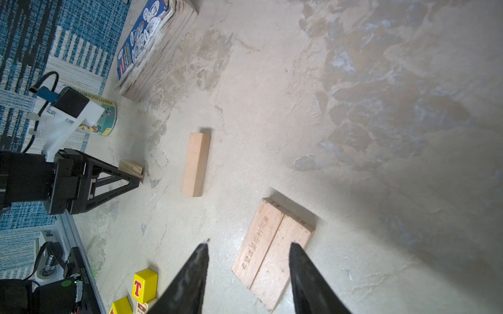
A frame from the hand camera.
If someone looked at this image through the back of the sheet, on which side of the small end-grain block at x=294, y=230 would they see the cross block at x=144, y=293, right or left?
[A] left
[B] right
[B]

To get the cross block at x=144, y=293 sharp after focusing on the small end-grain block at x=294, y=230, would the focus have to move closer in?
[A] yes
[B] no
[B]

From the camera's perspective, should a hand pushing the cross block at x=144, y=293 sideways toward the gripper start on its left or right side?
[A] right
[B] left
[B]

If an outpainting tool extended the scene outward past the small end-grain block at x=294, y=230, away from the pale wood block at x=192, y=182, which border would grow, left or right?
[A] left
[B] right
[B]

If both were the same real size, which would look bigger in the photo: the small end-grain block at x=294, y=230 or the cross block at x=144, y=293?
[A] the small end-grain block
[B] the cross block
[A]

